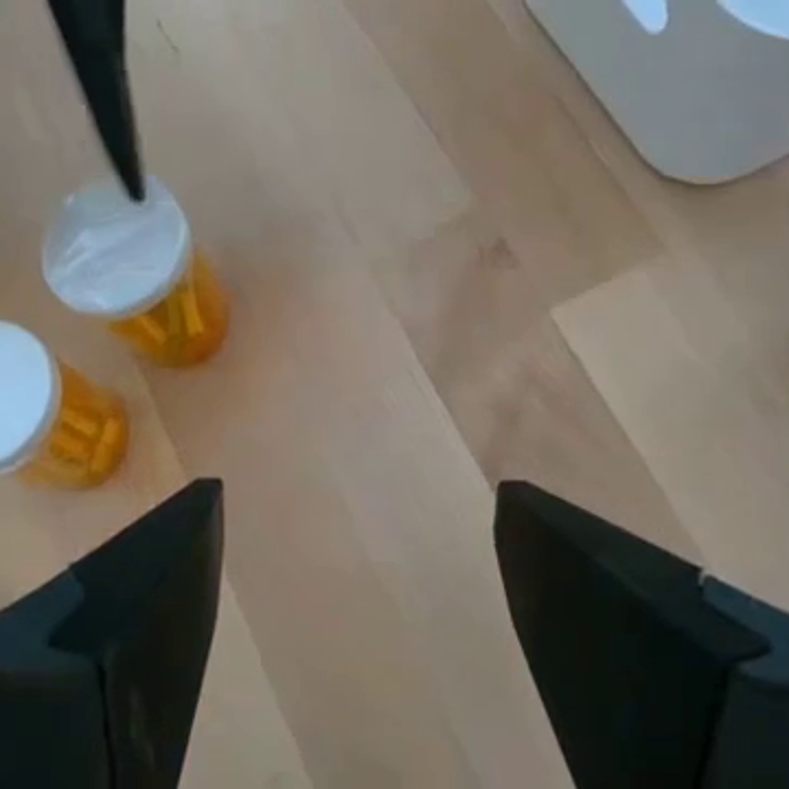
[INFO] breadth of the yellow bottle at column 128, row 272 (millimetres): 38
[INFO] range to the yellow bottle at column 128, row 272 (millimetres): 208
